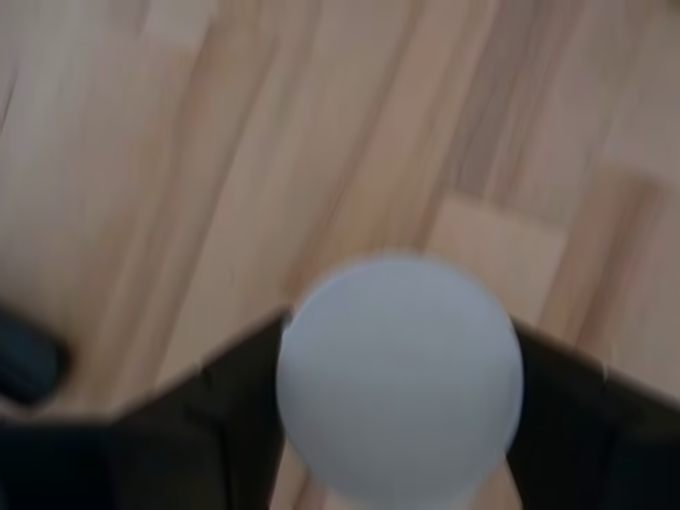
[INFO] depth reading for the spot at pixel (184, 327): 15.7 centimetres
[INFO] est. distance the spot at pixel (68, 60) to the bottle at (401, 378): 16.2 centimetres
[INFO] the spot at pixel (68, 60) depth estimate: 16.2 centimetres
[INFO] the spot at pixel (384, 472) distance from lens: 7.6 centimetres
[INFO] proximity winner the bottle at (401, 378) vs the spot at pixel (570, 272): the bottle at (401, 378)
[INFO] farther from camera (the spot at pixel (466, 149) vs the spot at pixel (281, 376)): the spot at pixel (466, 149)
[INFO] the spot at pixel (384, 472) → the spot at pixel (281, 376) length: 2.4 centimetres
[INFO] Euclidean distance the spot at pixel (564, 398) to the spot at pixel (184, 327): 12.4 centimetres
